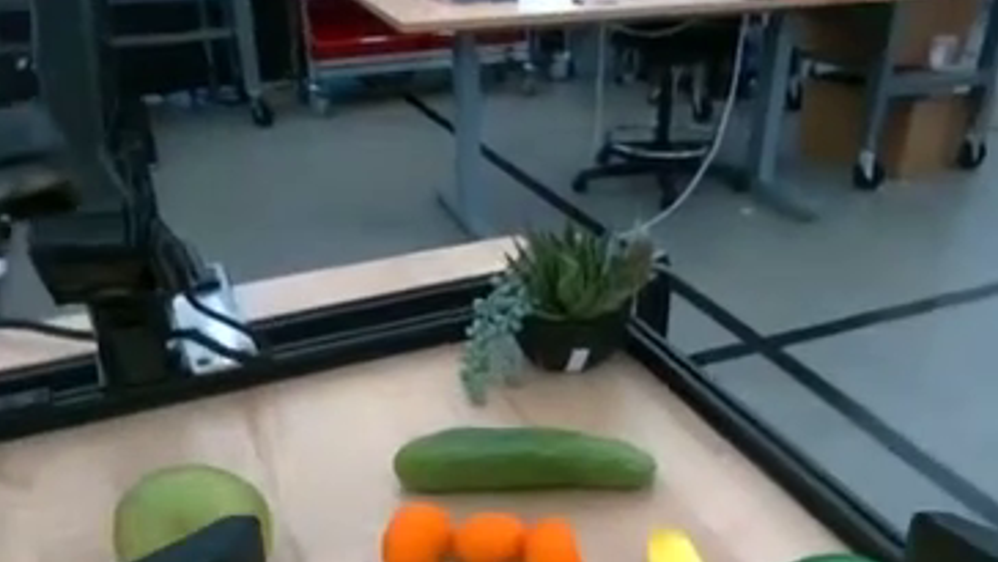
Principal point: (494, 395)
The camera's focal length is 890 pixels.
(1) Output the position of the green pear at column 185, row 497 relative to the camera: x, y, z in cm, axes x right, y down, z forward.
Solution: (-16.2, 5.3, 45.9)
(2) In cm, how far is the cucumber from the fingertips along x, y and z, given camera axes x right, y down, z forward? Positive values mean it lies in that axis's positive direction from the fingertips.
Solution: (-2.6, 2.1, 44.1)
